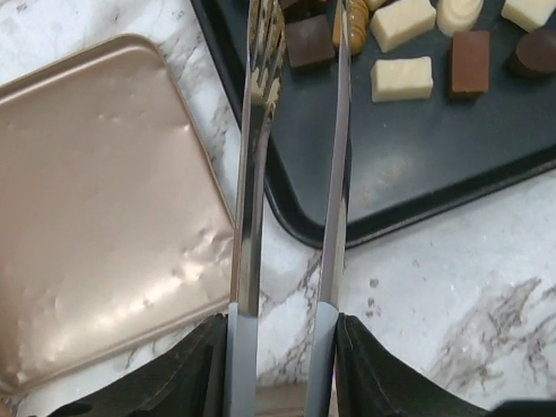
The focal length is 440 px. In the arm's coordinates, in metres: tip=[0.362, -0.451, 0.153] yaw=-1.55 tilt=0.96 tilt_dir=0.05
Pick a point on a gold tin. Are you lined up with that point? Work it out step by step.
Gold tin: pixel (85, 219)
Where the gripper would land if it went straight down: (300, 316)
Gap right in the picture ≈ -0.139 m
Gap up in the picture ≈ 0.061 m
Picture right, in the arm's axes = (cos(yaw), sin(yaw)) = (cos(-1.55), sin(-1.55)) = (0.021, -1.000)
Picture up, in the arm's axes = (-sin(yaw), cos(yaw)) = (1.000, 0.021)
Move = gap right × picture right + gap up × picture up = -0.139 × (0.021, -1.000) + 0.061 × (1.000, 0.021) = (0.058, 0.140) m
New position = tip + move = (0.362, -0.451) + (0.058, 0.140) = (0.420, -0.311) m
Length of the move = √(0.058² + 0.140²) = 0.152 m
Lined up (within 0.02 m)? 0.152 ≥ 0.02, so no
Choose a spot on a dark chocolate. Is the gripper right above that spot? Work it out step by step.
Dark chocolate: pixel (307, 37)
Where the gripper would land if it went straight down: (300, 316)
Gap right in the picture ≈ 0.004 m
Gap up in the picture ≈ 0.167 m
Picture right, in the arm's axes = (cos(yaw), sin(yaw)) = (cos(-1.55), sin(-1.55)) = (0.021, -1.000)
Picture up, in the arm's axes = (-sin(yaw), cos(yaw)) = (1.000, 0.021)
Move = gap right × picture right + gap up × picture up = 0.004 × (0.021, -1.000) + 0.167 × (1.000, 0.021) = (0.167, 0.000) m
New position = tip + move = (0.362, -0.451) + (0.167, 0.000) = (0.529, -0.451) m
Length of the move = √(0.167² + 0.000²) = 0.167 m
Lined up (within 0.02 m)? 0.167 ≥ 0.02, so no
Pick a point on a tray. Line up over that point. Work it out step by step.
Tray: pixel (436, 154)
Where the gripper would land if it went straight down: (300, 316)
Gap right in the picture ≈ 0.085 m
Gap up in the picture ≈ 0.100 m
Picture right, in the arm's axes = (cos(yaw), sin(yaw)) = (cos(-1.55), sin(-1.55)) = (0.021, -1.000)
Picture up, in the arm's axes = (-sin(yaw), cos(yaw)) = (1.000, 0.021)
Move = gap right × picture right + gap up × picture up = 0.085 × (0.021, -1.000) + 0.100 × (1.000, 0.021) = (0.102, -0.083) m
New position = tip + move = (0.362, -0.451) + (0.102, -0.083) = (0.464, -0.534) m
Length of the move = √(0.102² + (-0.083)²) = 0.132 m
Lined up before the move (within 0.02 m)? 0.132 ≥ 0.02, so no
